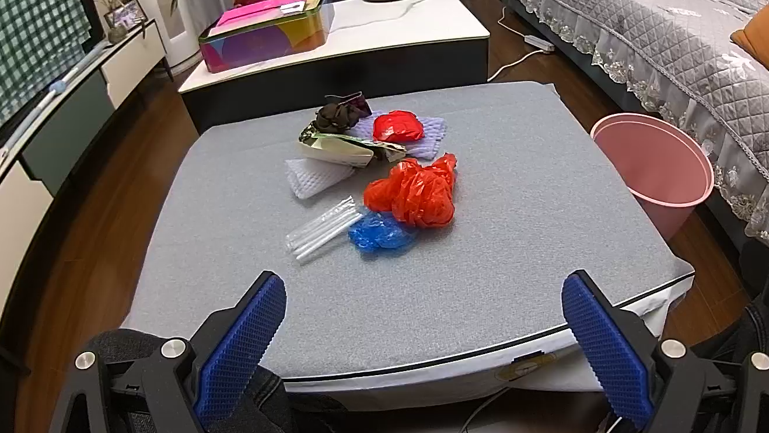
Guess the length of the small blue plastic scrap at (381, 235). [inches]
2.7
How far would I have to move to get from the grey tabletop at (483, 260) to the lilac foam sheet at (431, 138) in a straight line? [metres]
0.217
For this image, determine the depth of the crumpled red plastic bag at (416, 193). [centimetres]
36.9
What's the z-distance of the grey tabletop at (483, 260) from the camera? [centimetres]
37.5
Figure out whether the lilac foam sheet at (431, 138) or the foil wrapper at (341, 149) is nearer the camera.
foil wrapper
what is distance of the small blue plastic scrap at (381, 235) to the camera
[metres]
0.380
